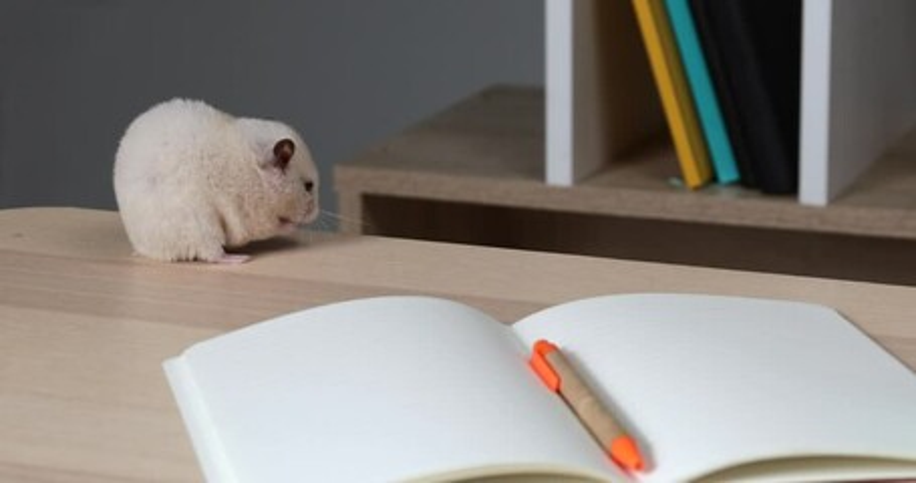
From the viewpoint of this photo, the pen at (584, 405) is 1.55 metres away.
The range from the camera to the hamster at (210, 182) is 1.83 metres.
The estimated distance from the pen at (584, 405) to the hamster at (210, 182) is 0.38 metres.
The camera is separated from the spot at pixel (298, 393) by 1.56 metres.
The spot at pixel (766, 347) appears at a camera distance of 1.64 metres.
